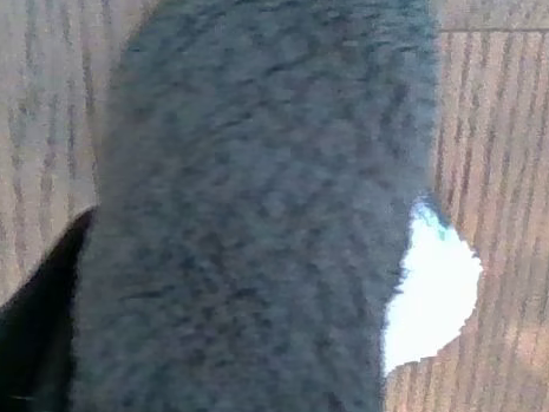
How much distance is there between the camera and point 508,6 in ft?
0.64

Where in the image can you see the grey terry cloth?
(254, 239)

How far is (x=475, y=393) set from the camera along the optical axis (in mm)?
251

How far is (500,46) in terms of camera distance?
0.20 m

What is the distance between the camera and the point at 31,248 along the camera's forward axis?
21.1 centimetres

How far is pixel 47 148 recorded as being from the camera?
0.20 m

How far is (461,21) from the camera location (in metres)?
0.19

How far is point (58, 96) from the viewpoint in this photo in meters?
0.19
